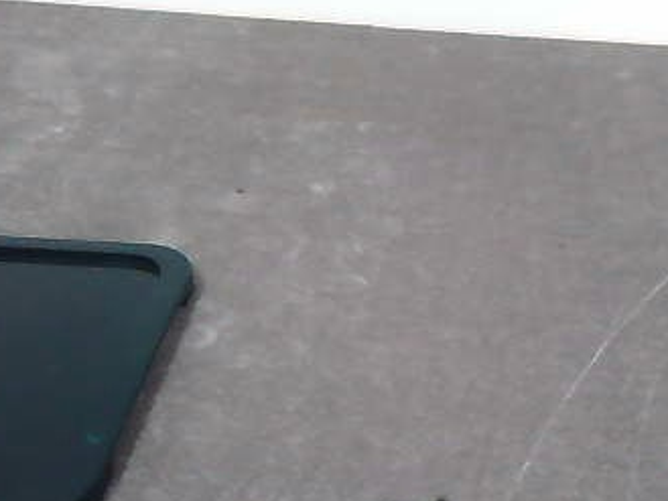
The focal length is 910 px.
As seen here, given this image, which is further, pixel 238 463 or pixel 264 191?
pixel 264 191

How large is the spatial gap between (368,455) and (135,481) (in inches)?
2.92

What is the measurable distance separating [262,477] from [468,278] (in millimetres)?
147

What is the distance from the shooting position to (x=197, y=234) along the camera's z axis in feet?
1.400

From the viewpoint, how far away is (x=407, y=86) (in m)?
0.604

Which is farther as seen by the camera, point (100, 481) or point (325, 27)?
point (325, 27)

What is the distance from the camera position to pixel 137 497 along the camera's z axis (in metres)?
0.283

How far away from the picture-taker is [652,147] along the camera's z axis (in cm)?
52.8

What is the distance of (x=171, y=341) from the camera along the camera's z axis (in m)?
0.354

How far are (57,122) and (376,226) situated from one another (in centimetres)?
20.6

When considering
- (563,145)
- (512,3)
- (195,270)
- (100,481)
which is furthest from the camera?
(512,3)

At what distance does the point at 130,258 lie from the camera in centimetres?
39.3

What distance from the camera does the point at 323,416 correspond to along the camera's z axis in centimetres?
31.6

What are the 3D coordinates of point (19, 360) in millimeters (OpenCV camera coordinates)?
(-111, 39, 336)

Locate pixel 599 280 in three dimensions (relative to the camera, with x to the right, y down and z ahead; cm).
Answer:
(11.8, 1.3, 39.7)

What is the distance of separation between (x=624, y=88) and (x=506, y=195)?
7.72 inches

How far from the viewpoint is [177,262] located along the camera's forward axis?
388 mm

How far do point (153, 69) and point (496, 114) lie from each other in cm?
22.2

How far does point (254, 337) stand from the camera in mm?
356

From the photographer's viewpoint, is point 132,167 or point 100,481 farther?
point 132,167

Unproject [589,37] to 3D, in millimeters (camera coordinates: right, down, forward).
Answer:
(193, -161, 689)

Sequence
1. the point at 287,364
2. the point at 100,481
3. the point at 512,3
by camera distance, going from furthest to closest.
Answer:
the point at 512,3 → the point at 287,364 → the point at 100,481

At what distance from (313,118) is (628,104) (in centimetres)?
20.6
